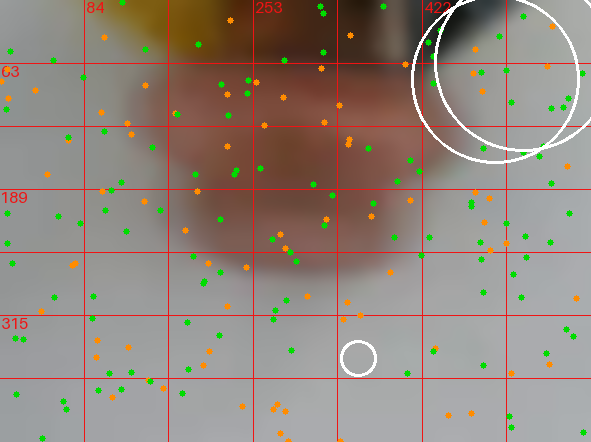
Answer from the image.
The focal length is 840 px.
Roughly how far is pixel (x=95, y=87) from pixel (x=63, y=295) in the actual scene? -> 3.4 centimetres
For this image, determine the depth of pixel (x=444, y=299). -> 13.3 centimetres
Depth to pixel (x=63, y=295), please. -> 14.0 centimetres
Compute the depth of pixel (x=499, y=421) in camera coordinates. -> 13.5 centimetres
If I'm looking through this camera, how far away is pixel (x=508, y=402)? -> 13.4 centimetres
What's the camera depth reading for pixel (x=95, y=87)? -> 13.3 centimetres
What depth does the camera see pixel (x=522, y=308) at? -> 13.1 centimetres
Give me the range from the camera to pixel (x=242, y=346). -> 13.8 centimetres
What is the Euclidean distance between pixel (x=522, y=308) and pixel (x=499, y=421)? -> 1.9 centimetres
